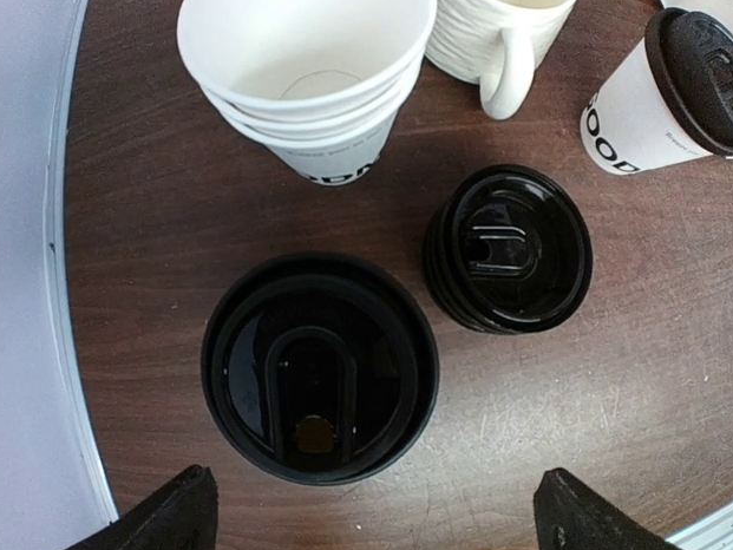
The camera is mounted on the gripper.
### Pick the nearer of the takeout coffee at (320, 367) and the point at (621, 438).
The takeout coffee at (320, 367) is closest.

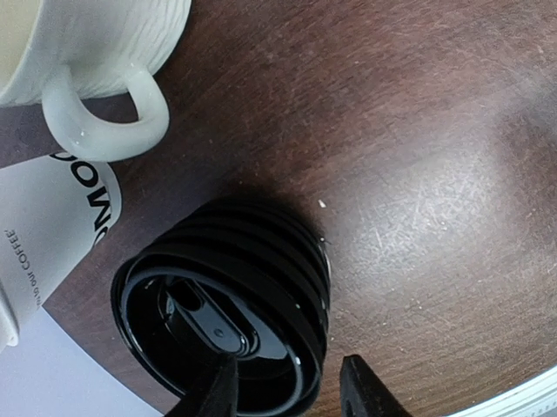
### Pick the nearer of the cream mug at (104, 52) and the lettered white paper cup at (51, 226).
The cream mug is closest.

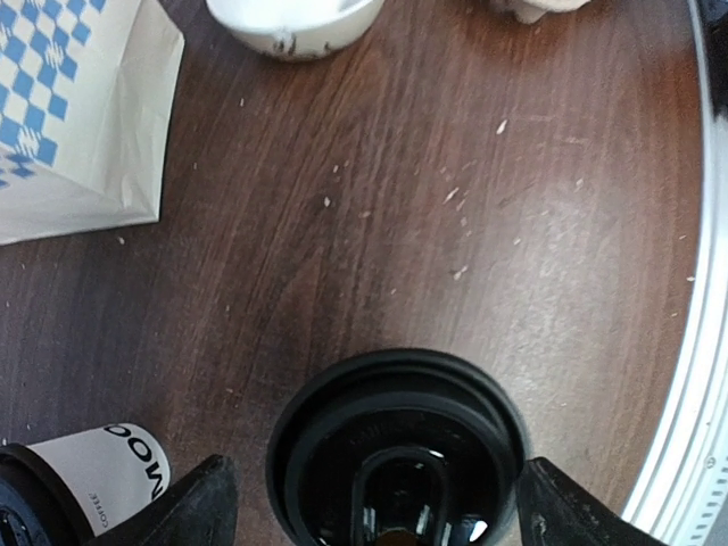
### Pick the nearer of the lid at (398, 444) and the point at (663, 155).
The lid at (398, 444) is closest.

